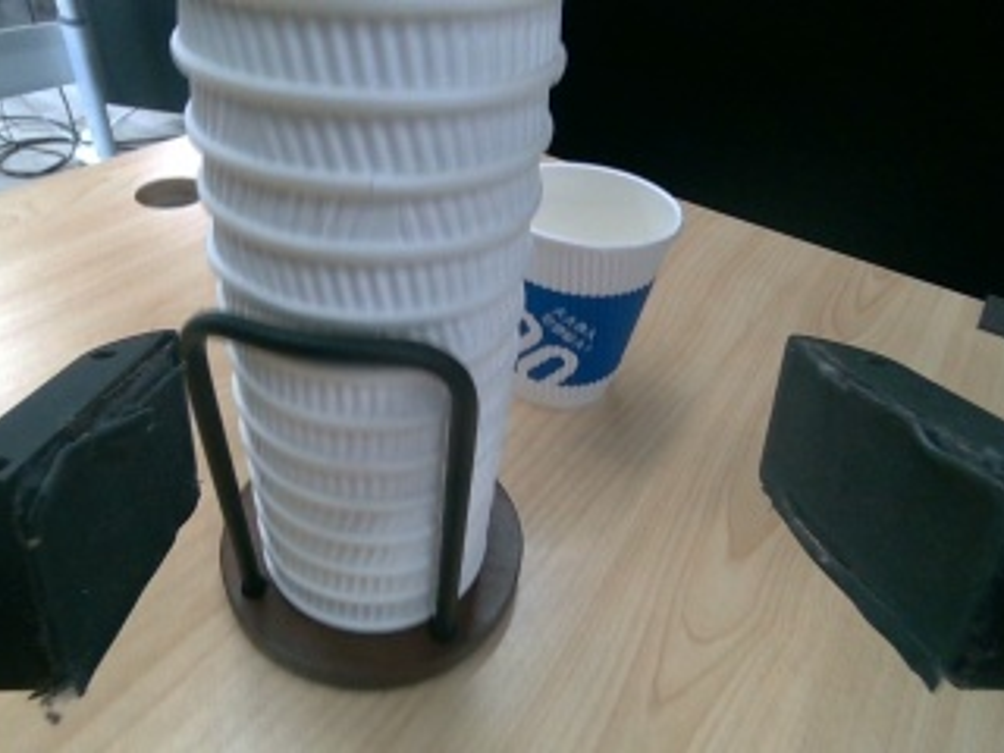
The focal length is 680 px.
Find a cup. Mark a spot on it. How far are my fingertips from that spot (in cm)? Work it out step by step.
Where the fingertips would meet: at (496, 389), depth ≈ 11.2 cm
Cup: at (610, 218), depth ≈ 30.9 cm
Ahead = object depth - fingertip depth = 30.9 - 11.2 = 19.7 cm
Right of the fingertips ≈ 6.9 cm
Down from the fingertips ≈ -7.4 cm
Distance = sqrt(ahead^2 + right^2 + down^2) = sqrt(19.7^2 + 6.9^2 + (-7.4)^2) = 22.1 cm
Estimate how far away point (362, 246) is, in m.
0.129
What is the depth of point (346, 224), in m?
0.127
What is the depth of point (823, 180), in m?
0.605
